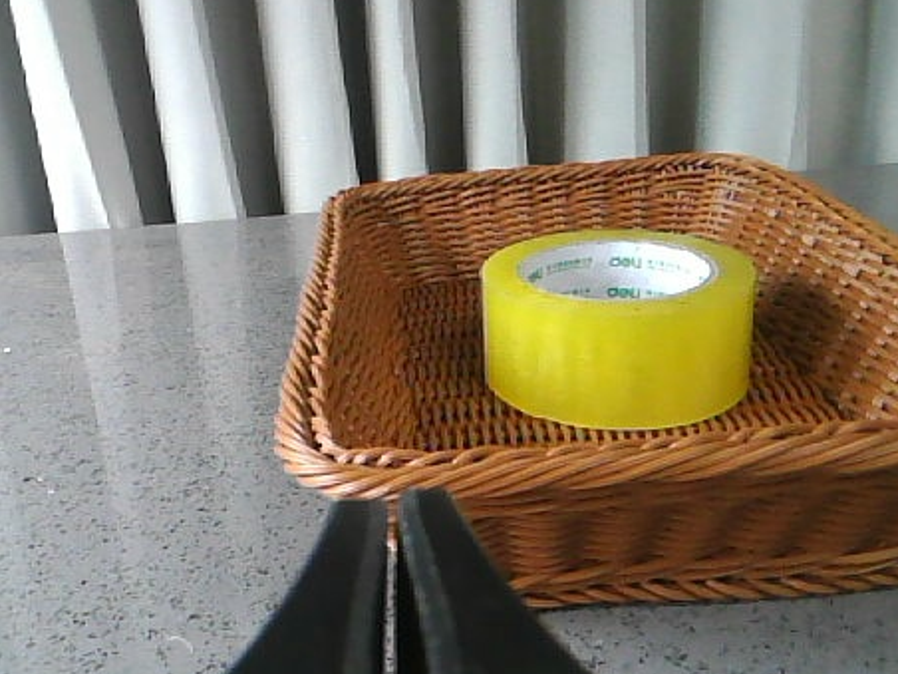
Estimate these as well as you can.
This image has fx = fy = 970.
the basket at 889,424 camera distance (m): 0.26
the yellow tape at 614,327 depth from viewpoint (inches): 14
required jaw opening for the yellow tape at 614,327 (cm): 10
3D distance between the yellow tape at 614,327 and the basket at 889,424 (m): 0.11
